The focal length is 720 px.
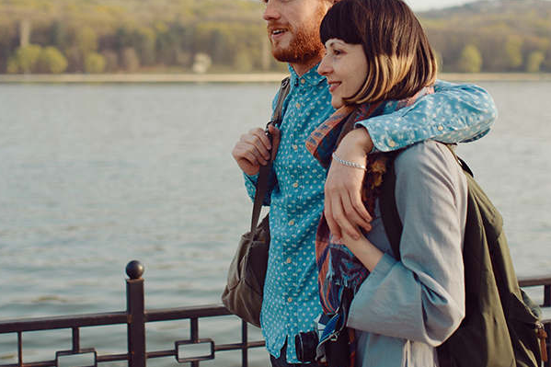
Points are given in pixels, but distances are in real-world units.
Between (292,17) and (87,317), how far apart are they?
1.24 metres

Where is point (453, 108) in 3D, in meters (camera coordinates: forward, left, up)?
(1.41, -0.35, 0.15)

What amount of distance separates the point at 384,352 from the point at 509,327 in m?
0.26

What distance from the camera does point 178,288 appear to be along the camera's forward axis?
11524 millimetres

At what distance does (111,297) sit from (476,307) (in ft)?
33.0

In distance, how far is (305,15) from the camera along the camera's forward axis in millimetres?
1863

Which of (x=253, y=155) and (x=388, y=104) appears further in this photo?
(x=253, y=155)

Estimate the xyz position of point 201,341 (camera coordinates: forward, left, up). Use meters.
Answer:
(2.66, 0.26, -0.57)

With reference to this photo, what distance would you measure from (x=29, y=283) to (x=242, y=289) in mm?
11209

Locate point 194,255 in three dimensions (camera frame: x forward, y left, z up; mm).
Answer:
(14360, 1587, -1400)

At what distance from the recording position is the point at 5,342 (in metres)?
8.38

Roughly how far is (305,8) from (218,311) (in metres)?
1.15

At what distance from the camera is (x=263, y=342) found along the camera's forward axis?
2.20 m

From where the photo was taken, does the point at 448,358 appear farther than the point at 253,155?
No

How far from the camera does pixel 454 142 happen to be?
1457 mm

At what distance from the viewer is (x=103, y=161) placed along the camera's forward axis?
30.8 meters

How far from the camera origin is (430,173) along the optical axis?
4.51 ft

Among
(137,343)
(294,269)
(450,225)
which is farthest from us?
(137,343)

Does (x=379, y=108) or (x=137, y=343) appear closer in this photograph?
(x=379, y=108)

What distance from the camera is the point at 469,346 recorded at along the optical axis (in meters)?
1.44

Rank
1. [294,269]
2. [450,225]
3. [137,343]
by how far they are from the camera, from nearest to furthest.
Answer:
[450,225], [294,269], [137,343]

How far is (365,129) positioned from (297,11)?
571 mm

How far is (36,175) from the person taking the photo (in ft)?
89.2
